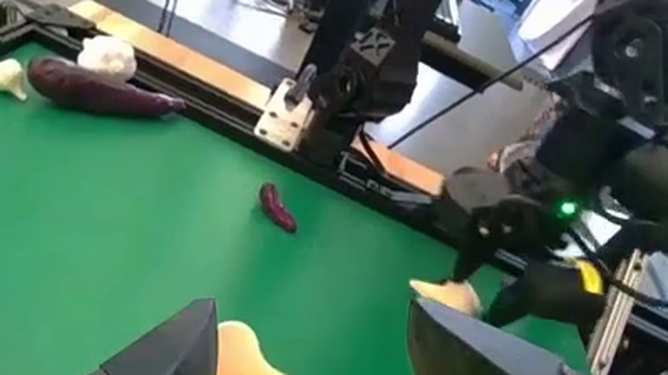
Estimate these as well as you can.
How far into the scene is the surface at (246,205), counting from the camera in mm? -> 552 mm
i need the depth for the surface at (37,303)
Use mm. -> 353 mm
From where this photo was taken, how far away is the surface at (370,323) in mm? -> 498 mm
